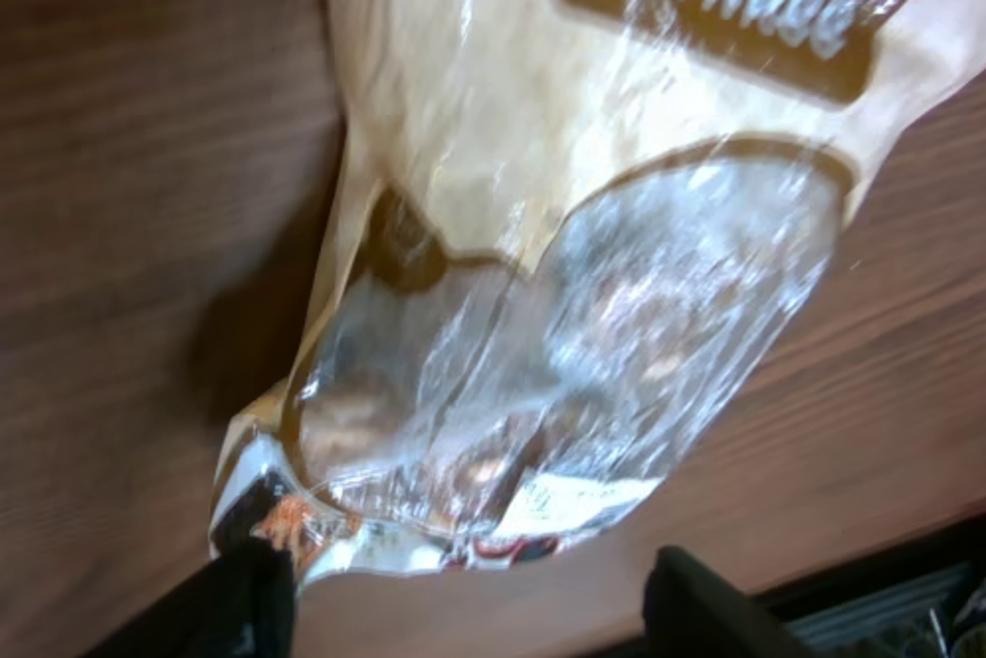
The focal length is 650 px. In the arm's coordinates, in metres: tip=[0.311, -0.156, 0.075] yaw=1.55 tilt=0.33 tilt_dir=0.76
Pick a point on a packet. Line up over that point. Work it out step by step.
Packet: pixel (622, 143)
Where the gripper would land: (396, 332)
Gap right in the picture ≈ 0.044 m
Gap up in the picture ≈ 0.040 m
Picture right, in the arm's axes = (cos(yaw), sin(yaw)) = (cos(1.55), sin(1.55)) = (0.021, 1.000)
Picture up, in the arm's axes = (-sin(yaw), cos(yaw)) = (-1.000, 0.021)
Move = gap right × picture right + gap up × picture up = 0.044 × (0.021, 1.000) + 0.040 × (-1.000, 0.021) = (-0.039, 0.045) m
Goal = tip + move = (0.311, -0.156) + (-0.039, 0.045) = (0.272, -0.111) m
Distance to move = √((-0.039)² + 0.045²) = 0.060 m
Already lined up (within 0.02 m)? 0.060 ≥ 0.02, so no
